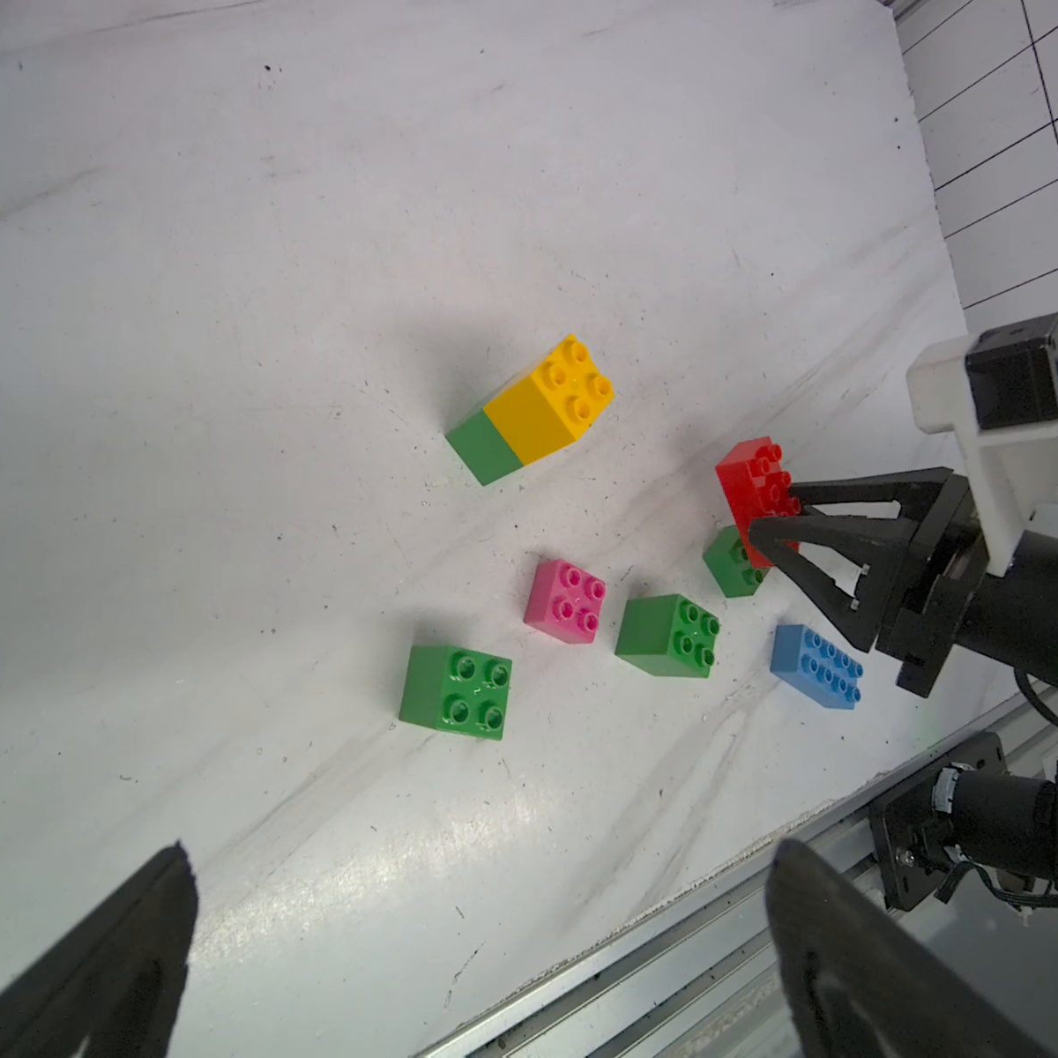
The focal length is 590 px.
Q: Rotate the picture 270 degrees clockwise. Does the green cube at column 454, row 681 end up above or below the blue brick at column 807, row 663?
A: below
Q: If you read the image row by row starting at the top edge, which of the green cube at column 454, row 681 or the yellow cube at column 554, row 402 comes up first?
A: the yellow cube
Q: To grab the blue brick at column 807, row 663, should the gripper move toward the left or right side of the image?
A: right
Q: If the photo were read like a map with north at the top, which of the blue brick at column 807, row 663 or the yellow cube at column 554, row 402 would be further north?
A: the yellow cube
